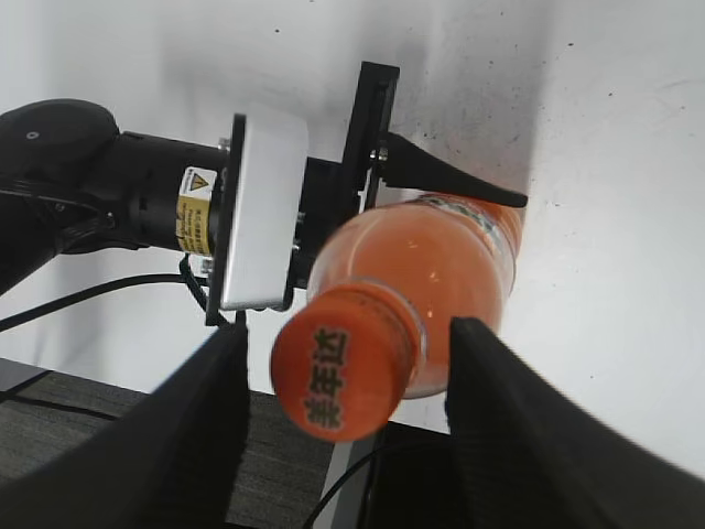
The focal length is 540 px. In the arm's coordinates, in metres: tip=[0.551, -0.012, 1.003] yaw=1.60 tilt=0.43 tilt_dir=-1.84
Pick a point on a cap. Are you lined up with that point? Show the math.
Cap: pixel (344, 375)
Where the gripper would land: (349, 358)
Offset right in the picture ≈ 0.003 m
Offset up in the picture ≈ 0.003 m
Picture right, in the arm's axes = (cos(yaw), sin(yaw)) = (cos(1.60), sin(1.60)) = (-0.029, 1.000)
Picture up, in the arm's axes = (-sin(yaw), cos(yaw)) = (-1.000, -0.029)
Move = offset right · picture right + offset up · picture up = 0.003 · (-0.029, 1.000) + 0.003 · (-1.000, -0.029) = (-0.003, 0.003) m
New position = tip + move = (0.551, -0.012) + (-0.003, 0.003) = (0.548, -0.009) m
Distance to move = √((-0.003)² + 0.003²) = 0.004 m
Lined up (within 0.02 m)? 0.004 < 0.02, so yes
